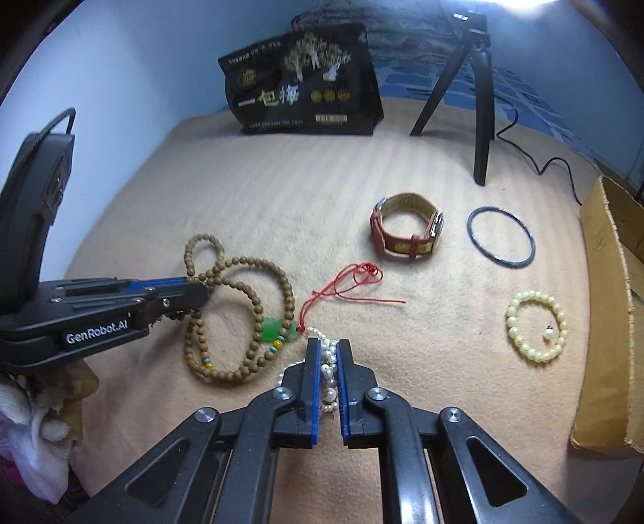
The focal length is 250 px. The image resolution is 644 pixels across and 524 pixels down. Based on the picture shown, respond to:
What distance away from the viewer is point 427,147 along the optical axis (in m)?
0.257

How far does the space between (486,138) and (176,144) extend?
1.902 feet

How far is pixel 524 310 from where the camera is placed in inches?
5.50

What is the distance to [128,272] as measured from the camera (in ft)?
0.799

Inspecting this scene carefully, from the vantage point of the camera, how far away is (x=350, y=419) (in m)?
0.071

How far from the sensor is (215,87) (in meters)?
0.527

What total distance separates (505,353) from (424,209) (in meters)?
0.133

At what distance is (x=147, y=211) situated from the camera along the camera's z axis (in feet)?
0.999

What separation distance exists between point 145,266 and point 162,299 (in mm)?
159

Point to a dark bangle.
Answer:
[501, 236]

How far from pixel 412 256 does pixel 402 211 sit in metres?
0.052

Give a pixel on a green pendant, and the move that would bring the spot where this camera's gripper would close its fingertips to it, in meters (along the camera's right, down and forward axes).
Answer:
(272, 329), offset (-0.038, -0.002, 0.042)

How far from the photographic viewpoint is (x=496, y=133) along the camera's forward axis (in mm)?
258

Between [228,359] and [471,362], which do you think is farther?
[228,359]

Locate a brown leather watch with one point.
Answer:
(407, 230)

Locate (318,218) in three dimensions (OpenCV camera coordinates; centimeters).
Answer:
(-0.4, -5.6, 21.9)

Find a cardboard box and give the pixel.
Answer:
(608, 323)

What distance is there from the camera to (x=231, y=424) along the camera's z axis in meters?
0.066

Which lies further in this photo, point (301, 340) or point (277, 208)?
point (277, 208)

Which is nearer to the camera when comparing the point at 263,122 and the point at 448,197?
the point at 448,197

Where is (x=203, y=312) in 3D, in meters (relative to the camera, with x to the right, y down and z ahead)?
(-0.101, 0.027, 0.190)

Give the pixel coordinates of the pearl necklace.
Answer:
[328, 359]

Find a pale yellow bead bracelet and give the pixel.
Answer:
(537, 329)
